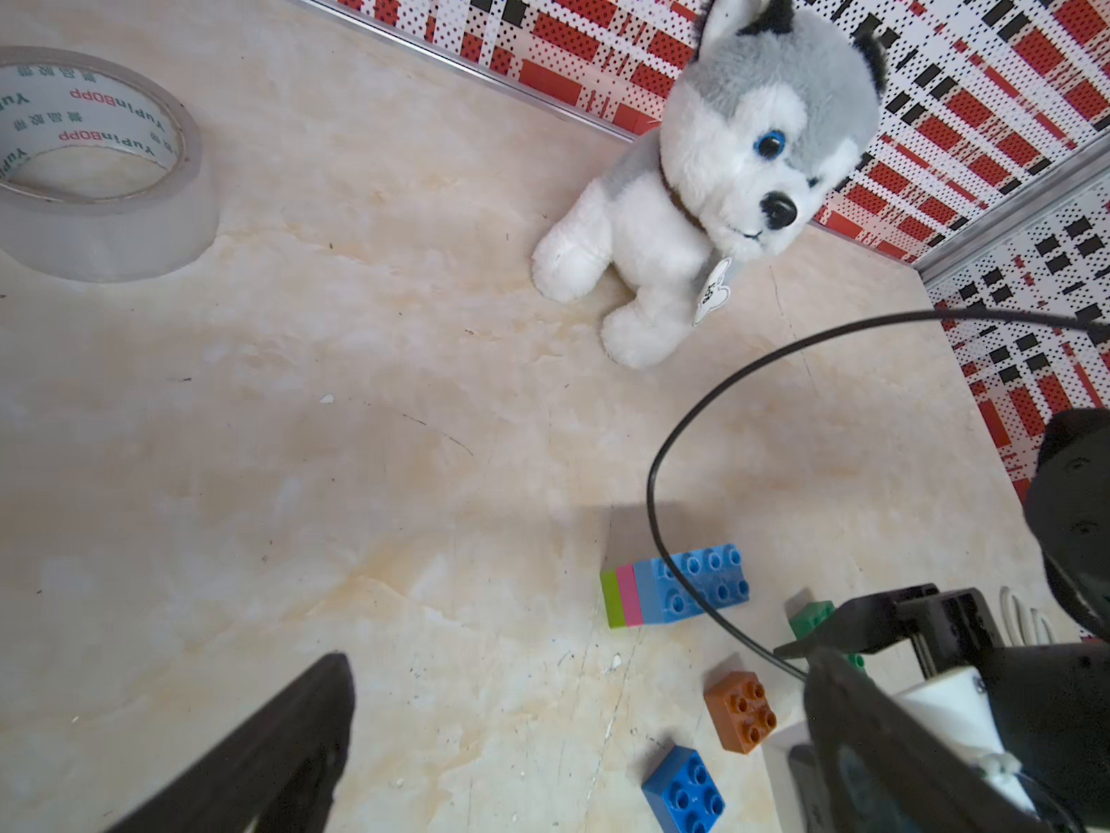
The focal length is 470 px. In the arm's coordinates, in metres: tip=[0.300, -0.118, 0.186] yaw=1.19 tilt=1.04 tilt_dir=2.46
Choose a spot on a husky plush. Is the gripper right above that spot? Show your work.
Husky plush: pixel (718, 189)
Going straight down, the gripper lands at: (419, 682)
Offset right in the image ≈ 0.101 m
Offset up in the image ≈ 0.225 m
Image right, in the arm's axes = (cos(yaw), sin(yaw)) = (cos(1.19), sin(1.19)) = (0.372, 0.928)
Image up, in the arm's axes = (-sin(yaw), cos(yaw)) = (-0.928, 0.372)
Move = offset right × image right + offset up × image up = 0.101 × (0.372, 0.928) + 0.225 × (-0.928, 0.372) = (-0.171, 0.177) m
Goal = tip + move = (0.300, -0.118) + (-0.171, 0.177) = (0.129, 0.059) m
Distance to move = √((-0.171)² + 0.177²) = 0.246 m
Lined up (within 0.02 m)? 0.246 ≥ 0.02, so no
